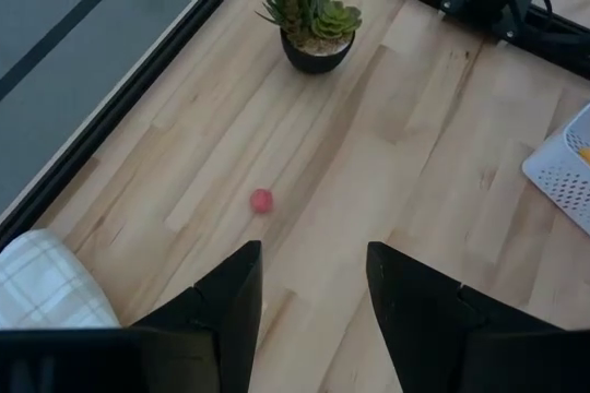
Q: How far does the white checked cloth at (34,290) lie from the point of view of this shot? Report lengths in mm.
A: Depth: 346 mm.
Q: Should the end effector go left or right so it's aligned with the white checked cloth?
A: The answer is left.
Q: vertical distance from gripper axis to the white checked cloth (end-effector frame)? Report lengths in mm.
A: A correction of 147 mm down.
